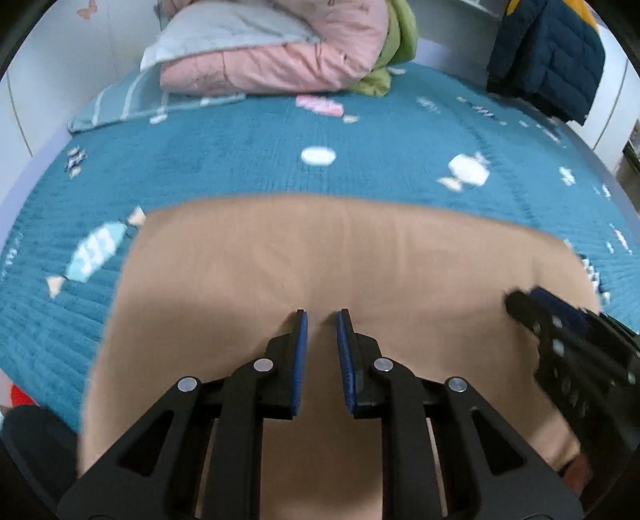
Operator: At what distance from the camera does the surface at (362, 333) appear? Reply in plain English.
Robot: Depth: 124 millimetres.
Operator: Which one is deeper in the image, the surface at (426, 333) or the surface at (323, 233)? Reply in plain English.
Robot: The surface at (323, 233), I'd say.
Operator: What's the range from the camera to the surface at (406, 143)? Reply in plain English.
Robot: The camera is 326 millimetres from the surface at (406, 143).
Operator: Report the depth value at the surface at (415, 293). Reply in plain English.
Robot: It's roughly 137 millimetres from the lens.
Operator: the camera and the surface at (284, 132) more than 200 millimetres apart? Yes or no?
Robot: Yes
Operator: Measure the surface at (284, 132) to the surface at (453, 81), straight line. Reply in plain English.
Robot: Just about 860 millimetres.
